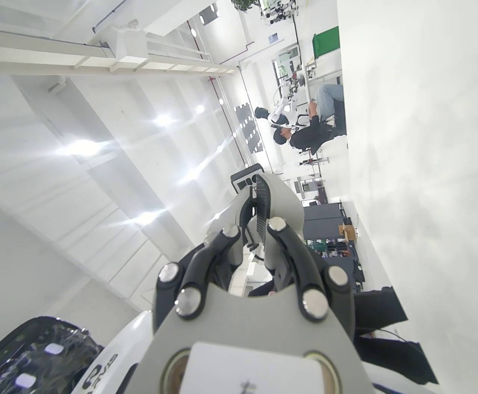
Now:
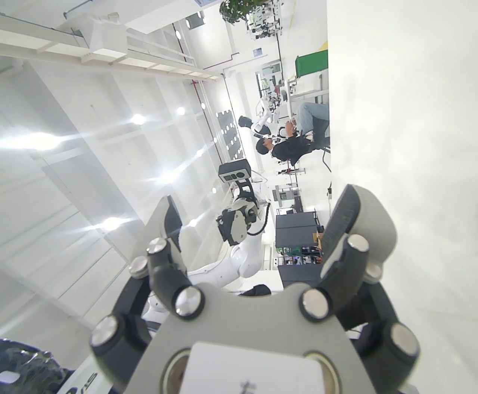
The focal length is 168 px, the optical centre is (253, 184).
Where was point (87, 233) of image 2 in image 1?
[127, 226]
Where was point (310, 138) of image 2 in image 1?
[332, 123]
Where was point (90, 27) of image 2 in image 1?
[115, 37]
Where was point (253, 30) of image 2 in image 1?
[267, 15]
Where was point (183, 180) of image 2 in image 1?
[206, 176]
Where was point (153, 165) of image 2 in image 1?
[178, 163]
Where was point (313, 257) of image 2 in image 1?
[339, 250]
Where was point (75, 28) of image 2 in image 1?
[102, 40]
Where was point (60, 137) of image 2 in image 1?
[99, 143]
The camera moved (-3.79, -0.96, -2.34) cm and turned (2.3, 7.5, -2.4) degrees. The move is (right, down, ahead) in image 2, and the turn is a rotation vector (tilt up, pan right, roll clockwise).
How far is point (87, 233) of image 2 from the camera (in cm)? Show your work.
Same point in image 1: (127, 226)
Lens distortion: small
Corrected for the turn = (127, 226) rotated by (-2.3, -7.5, 2.4) degrees = (85, 232)
Disparity in x = 85 − 87 = -2 px, too small to triangulate
Depth ≈ 402.6 cm
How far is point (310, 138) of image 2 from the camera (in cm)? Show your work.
Same point in image 1: (332, 123)
Lens distortion: small
Corrected for the turn = (332, 123) rotated by (-2.3, -7.5, 2.4) degrees = (308, 136)
Disparity in x = 308 − 310 = -2 px, too small to triangulate
Depth ≈ 204.9 cm
